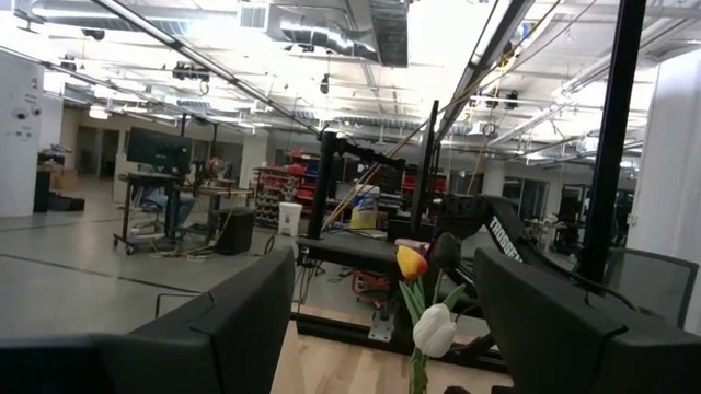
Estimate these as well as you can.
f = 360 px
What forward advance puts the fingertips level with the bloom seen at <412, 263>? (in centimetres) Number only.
29.1
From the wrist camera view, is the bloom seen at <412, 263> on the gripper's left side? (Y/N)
N
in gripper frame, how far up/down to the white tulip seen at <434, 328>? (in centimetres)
15.7 down
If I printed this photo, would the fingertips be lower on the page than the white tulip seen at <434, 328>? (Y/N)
N
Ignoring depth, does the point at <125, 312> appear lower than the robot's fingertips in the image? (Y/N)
Y
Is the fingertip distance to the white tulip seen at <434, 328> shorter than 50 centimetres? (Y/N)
Y
